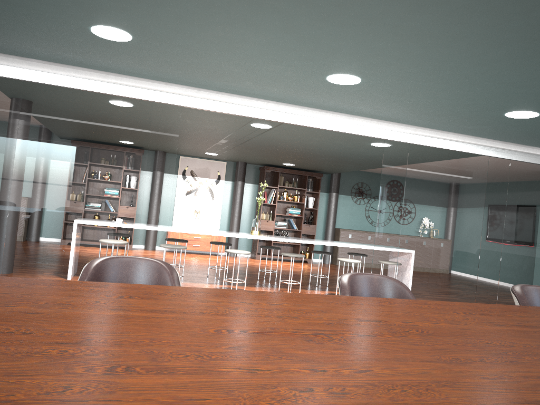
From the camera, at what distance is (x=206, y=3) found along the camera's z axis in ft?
7.64

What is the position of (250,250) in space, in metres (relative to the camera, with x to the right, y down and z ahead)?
(-0.44, 1.05, 10.33)

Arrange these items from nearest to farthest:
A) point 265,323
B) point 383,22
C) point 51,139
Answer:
point 265,323, point 383,22, point 51,139

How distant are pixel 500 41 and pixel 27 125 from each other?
344 centimetres

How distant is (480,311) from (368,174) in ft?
30.6

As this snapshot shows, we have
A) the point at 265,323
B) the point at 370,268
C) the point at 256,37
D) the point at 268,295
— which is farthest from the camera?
the point at 370,268

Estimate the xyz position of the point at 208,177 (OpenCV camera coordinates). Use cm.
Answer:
(-133, -53, 1002)

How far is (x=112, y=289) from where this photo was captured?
5.33 feet

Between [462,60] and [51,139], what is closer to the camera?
[462,60]

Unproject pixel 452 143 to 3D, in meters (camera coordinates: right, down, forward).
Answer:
(1.90, -0.62, 4.88)

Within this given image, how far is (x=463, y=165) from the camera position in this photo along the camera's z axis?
4943mm

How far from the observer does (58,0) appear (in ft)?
8.15

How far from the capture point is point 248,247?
33.8ft

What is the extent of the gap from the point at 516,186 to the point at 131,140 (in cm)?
407

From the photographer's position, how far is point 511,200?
16.8ft

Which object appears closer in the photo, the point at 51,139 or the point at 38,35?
the point at 38,35

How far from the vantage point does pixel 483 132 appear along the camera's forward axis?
15.1 ft

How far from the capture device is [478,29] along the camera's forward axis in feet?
7.55

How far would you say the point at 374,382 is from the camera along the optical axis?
0.97 metres

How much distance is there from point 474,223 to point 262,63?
3.11m

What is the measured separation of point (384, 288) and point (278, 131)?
3.58 m

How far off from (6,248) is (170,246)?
1.95m

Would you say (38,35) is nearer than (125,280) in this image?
No
